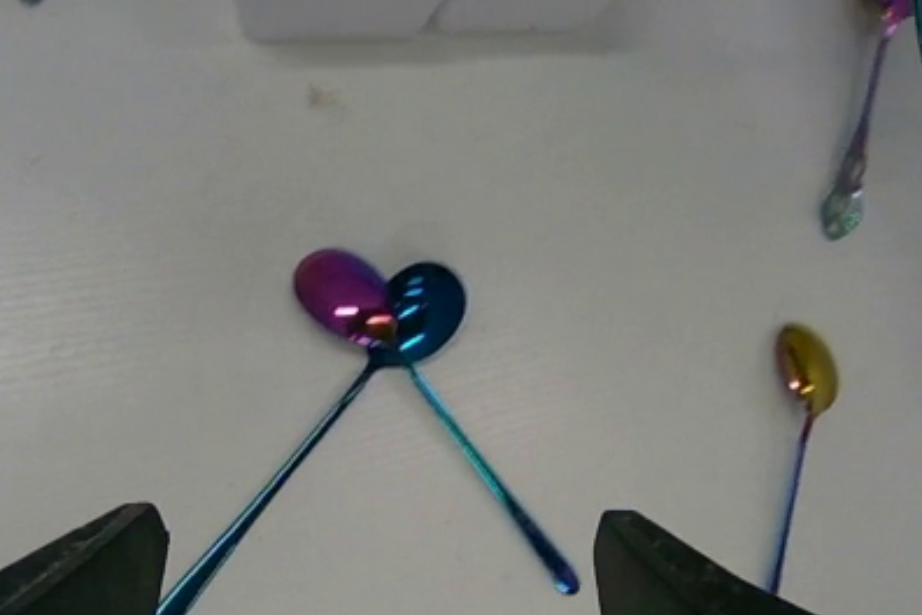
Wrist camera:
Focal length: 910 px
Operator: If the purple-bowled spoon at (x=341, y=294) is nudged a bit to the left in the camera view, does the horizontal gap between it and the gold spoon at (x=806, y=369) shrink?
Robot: No
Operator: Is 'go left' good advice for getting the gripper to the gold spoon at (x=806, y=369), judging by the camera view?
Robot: No
